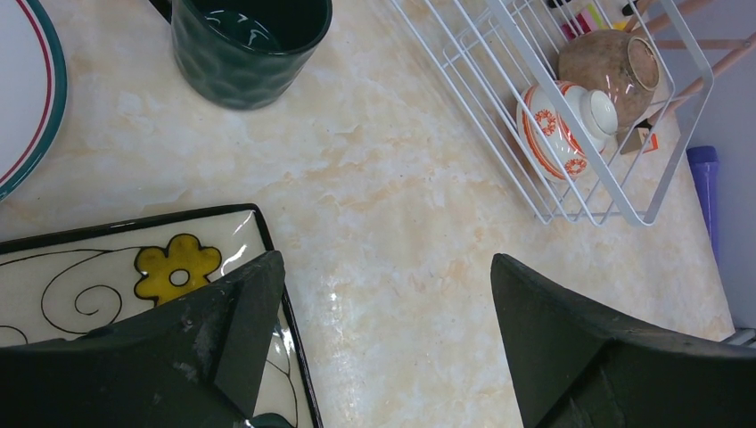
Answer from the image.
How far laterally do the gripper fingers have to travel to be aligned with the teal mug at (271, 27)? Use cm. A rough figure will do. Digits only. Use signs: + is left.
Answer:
+9
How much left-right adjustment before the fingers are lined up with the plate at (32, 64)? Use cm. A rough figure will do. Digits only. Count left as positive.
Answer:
+20
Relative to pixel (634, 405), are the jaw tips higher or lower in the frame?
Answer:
Higher
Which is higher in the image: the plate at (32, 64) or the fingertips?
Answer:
The plate at (32, 64)
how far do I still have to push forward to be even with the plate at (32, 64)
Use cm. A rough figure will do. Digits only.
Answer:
12
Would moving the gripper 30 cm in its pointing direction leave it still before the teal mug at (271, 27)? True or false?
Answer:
False
